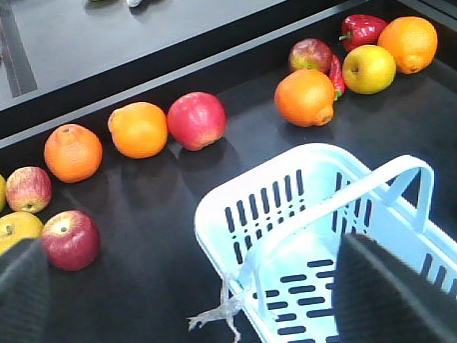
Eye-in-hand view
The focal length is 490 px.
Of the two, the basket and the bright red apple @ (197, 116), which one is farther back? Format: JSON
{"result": "bright red apple"}
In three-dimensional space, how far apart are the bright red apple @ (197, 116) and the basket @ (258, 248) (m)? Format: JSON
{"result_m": 0.394}
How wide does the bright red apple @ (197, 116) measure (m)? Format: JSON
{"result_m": 0.094}
